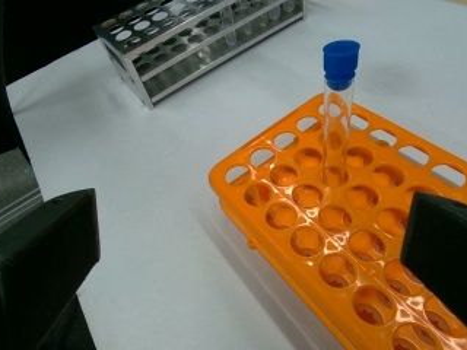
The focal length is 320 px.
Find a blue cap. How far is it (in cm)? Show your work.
Position in the image: (340, 51)
Edge pixels: (341, 41), (341, 89)
Size in the image = 89 − 41 = 48 px
Real size ≈ 2.2 cm
Depth = focal length × real size ÷ size in the image = 320 × 2.2 ÷ 48 = 14.7 cm
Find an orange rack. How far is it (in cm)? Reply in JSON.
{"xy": [323, 229], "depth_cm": 18.0}
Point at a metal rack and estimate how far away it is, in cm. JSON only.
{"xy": [168, 40], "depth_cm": 35.3}
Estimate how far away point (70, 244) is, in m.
0.08
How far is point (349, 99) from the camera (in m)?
0.16
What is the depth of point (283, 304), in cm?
20.8
